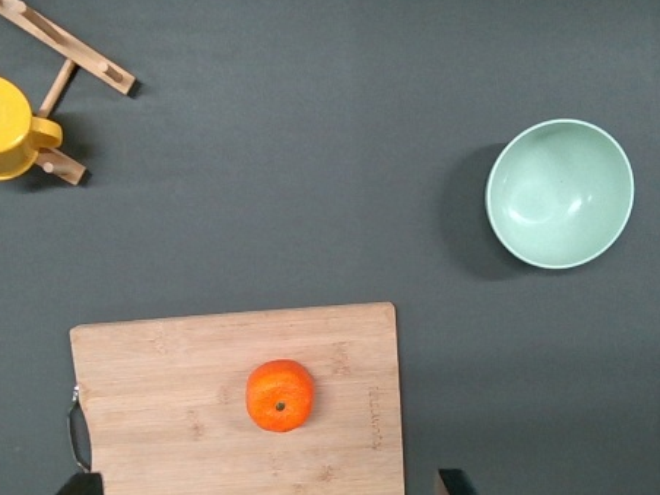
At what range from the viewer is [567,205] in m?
0.56

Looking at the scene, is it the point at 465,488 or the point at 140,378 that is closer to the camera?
the point at 465,488

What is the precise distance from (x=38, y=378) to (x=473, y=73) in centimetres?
54.1

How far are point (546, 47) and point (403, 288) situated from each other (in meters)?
0.27

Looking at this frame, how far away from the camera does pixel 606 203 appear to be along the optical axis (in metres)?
0.54

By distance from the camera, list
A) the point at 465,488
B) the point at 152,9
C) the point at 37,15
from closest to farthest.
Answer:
the point at 465,488
the point at 37,15
the point at 152,9

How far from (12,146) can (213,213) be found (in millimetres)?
187

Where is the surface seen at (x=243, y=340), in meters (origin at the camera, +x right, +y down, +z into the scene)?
(-0.088, 0.095, 0.566)

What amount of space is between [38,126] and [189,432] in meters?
0.33

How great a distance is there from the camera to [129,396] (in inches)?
22.28

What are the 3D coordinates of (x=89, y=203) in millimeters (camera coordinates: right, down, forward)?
(-241, -44, 563)

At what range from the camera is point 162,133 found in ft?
1.84

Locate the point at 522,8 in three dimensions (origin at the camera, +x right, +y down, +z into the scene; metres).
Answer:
(0.184, -0.229, 0.567)

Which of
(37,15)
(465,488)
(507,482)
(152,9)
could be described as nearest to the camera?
(465,488)

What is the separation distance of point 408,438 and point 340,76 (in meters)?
0.38

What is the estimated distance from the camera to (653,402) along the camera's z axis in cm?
59.5

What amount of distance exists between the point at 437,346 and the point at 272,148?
262mm

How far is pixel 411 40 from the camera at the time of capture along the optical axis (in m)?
0.56

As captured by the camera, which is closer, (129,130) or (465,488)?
(465,488)

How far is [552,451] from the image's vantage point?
1.952ft

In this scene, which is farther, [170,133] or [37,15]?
[170,133]

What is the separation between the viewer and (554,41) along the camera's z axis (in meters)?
0.57

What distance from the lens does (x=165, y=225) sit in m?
0.57
